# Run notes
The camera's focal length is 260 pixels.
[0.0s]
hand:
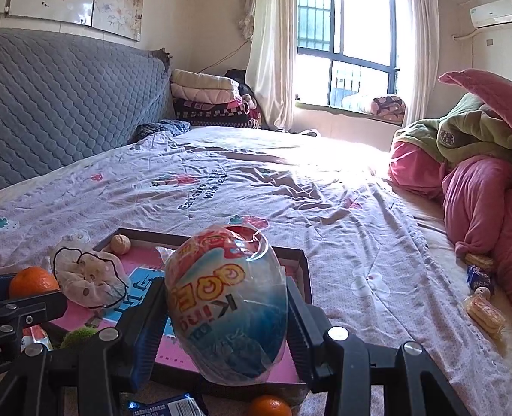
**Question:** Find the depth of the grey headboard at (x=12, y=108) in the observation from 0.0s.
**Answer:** ~0.53 metres

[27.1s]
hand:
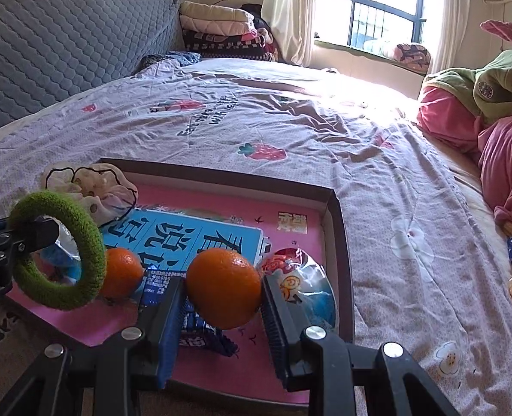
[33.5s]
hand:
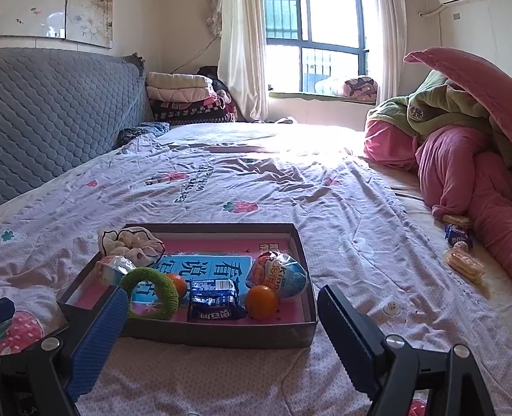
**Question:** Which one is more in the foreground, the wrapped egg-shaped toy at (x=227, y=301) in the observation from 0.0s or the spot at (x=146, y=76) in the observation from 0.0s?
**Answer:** the wrapped egg-shaped toy at (x=227, y=301) in the observation from 0.0s

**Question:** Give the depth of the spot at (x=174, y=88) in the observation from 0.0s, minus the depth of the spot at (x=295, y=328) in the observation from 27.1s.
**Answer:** 1.72 metres

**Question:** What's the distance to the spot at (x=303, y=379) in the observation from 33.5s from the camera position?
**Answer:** ~0.21 metres

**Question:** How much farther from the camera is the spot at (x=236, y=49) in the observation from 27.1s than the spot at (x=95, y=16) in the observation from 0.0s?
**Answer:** 0.59 metres

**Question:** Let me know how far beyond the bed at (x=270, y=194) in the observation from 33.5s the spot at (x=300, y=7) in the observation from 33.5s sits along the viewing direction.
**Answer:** ~2.21 metres

